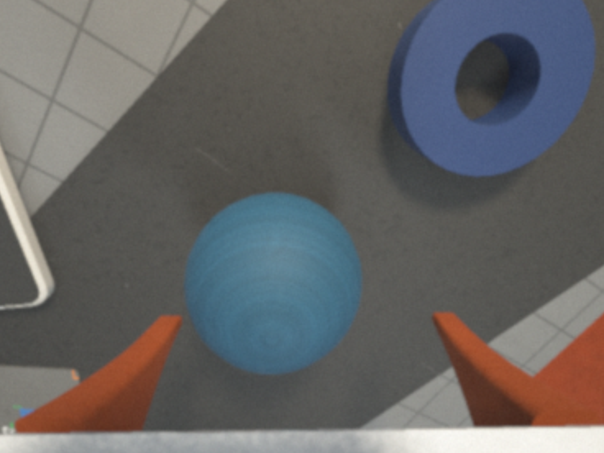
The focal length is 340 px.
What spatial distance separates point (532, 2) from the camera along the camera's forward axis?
0.358ft

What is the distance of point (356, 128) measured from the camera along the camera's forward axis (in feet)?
0.468

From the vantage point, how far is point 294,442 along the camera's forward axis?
0.171 ft

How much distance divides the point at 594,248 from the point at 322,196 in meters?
0.146

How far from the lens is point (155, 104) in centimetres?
13.6

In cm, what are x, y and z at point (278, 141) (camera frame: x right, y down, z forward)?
(-1.0, -3.7, 14.4)

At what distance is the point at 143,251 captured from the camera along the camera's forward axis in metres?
0.162

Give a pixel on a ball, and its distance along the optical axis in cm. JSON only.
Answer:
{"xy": [273, 283], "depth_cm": 9.9}

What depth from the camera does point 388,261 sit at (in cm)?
17.0

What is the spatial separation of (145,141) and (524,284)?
20.0 cm

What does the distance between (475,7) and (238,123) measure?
96 mm

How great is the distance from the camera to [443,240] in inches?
6.54

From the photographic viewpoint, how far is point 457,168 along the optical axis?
13.2 centimetres

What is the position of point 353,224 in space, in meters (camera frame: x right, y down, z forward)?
(0.025, -0.002, 0.161)
